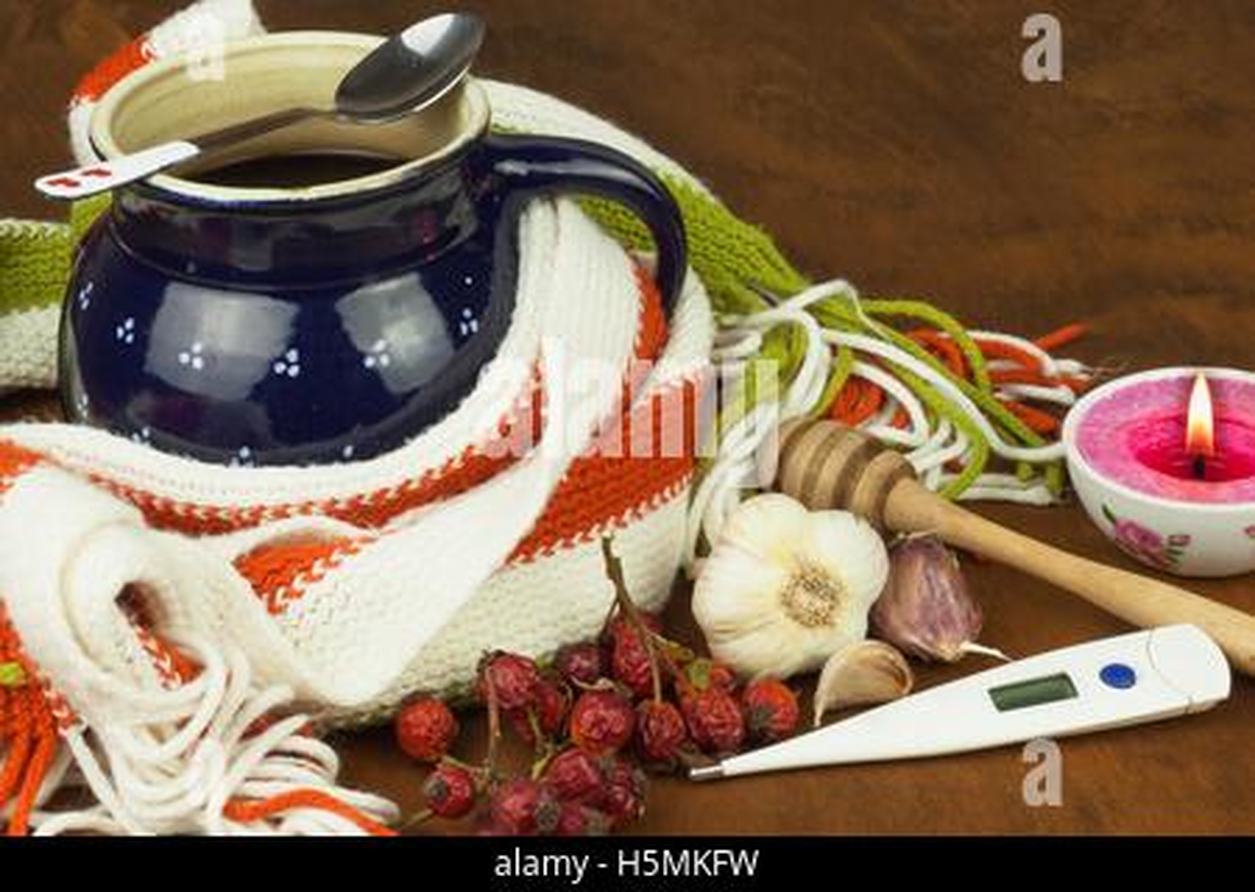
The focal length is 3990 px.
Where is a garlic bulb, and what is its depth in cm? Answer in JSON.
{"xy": [787, 586], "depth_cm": 91.1}
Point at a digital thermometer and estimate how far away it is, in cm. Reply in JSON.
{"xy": [1022, 703], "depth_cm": 89.3}
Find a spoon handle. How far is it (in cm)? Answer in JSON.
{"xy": [163, 157], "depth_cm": 88.5}
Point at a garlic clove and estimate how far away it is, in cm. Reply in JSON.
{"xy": [927, 603], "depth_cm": 91.9}
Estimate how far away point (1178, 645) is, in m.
0.900
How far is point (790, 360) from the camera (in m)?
0.999
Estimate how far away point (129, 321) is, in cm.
90.5
